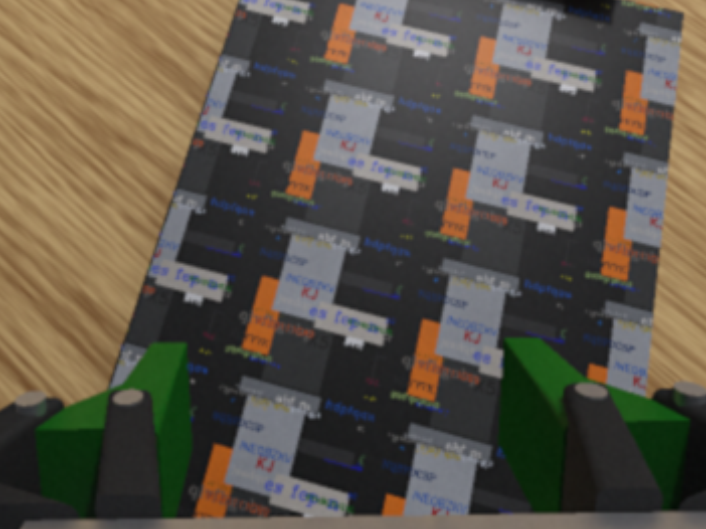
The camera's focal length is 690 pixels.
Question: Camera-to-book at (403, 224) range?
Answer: About 22.1 centimetres.

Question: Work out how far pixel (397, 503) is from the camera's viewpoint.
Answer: About 20.3 centimetres.

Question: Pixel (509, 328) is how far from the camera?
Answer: About 21.7 centimetres.

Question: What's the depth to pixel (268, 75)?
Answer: About 22.7 centimetres.

